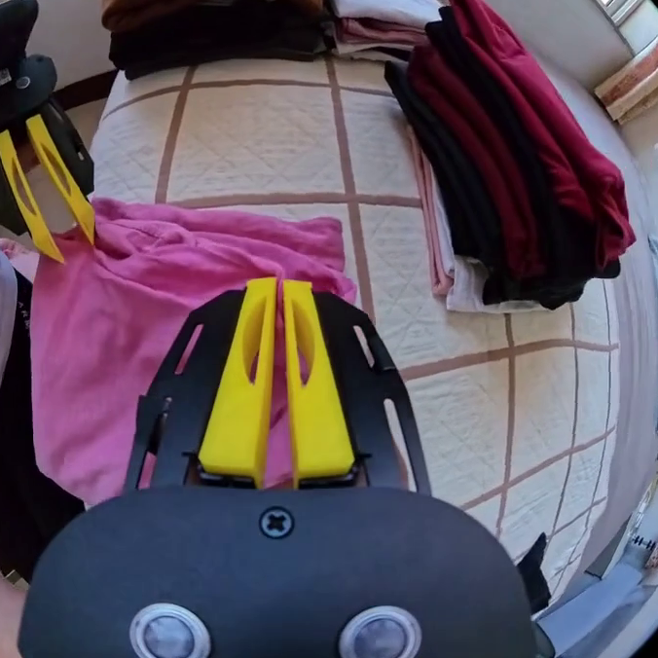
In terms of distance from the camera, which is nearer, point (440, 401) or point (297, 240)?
point (297, 240)

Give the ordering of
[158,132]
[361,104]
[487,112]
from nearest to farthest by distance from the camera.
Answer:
1. [487,112]
2. [158,132]
3. [361,104]

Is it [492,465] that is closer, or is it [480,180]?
[480,180]

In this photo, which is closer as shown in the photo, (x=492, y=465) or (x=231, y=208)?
(x=231, y=208)

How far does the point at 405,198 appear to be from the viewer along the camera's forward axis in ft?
0.955

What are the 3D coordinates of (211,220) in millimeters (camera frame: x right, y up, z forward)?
(-99, 94, 209)

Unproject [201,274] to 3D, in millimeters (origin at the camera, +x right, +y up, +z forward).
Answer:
(-106, 45, 206)

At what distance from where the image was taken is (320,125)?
0.885ft

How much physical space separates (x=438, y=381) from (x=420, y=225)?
173 mm

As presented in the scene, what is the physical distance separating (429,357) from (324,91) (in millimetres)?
353

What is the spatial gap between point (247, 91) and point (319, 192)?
0.579 ft

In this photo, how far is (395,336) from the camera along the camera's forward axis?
0.272m

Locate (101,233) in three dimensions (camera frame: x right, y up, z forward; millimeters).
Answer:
(-208, 90, 185)

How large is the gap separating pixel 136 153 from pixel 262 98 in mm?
166

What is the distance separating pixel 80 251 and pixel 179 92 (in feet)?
0.786

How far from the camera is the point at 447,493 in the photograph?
0.280 meters

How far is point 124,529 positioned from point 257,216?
0.229 metres

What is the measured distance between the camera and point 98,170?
20.7cm

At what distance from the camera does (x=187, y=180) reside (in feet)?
0.743

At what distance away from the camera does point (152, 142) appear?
0.219 metres

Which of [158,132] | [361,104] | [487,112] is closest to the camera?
[487,112]

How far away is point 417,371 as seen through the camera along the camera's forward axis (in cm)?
27.6

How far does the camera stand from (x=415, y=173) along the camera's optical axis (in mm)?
300
